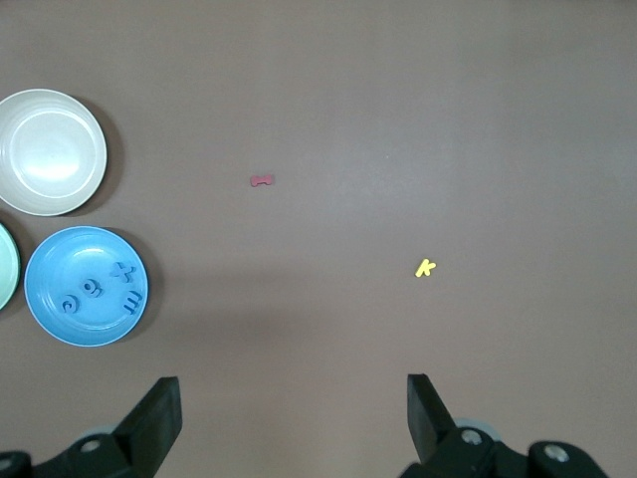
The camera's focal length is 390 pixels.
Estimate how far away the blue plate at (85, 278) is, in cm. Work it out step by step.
Physical size: about 19.6 cm
Edge pixels: (25, 286), (147, 286)
Size in pixels = 147 - 25 = 122 px
Depth = focal length * physical size / size in pixels = 390 * 19.6 / 122 = 62.7 cm
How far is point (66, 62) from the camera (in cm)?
62.0
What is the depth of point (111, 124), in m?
0.628
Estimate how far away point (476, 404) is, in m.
0.665
